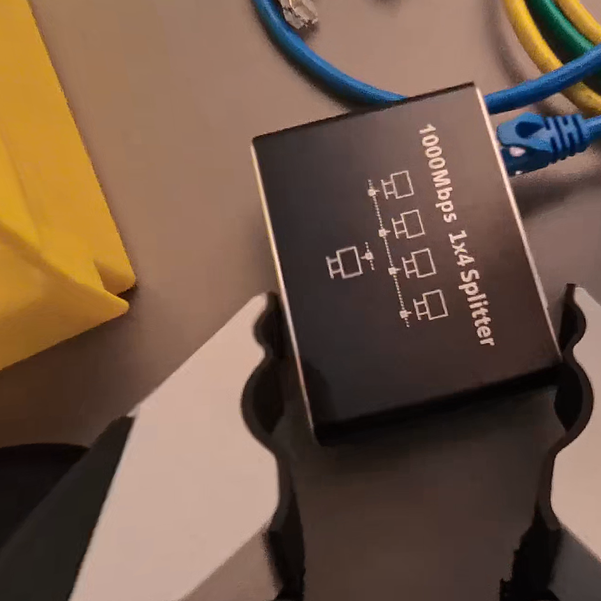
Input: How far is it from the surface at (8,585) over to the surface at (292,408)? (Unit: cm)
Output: The straight-line distance between the surface at (8,585) and the surface at (292,408) is 8.7 cm.
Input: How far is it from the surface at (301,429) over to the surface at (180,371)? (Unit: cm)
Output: The straight-line distance between the surface at (301,429) and the surface at (180,371) is 5.3 cm.
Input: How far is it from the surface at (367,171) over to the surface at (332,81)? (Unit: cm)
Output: The straight-line distance between the surface at (367,171) and the surface at (332,81) is 5.3 cm.
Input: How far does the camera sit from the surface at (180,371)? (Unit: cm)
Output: From the lens, the surface at (180,371) is about 10.9 cm away.
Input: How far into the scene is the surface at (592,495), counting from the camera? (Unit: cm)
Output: The camera is separated from the surface at (592,495) by 6.5 cm.
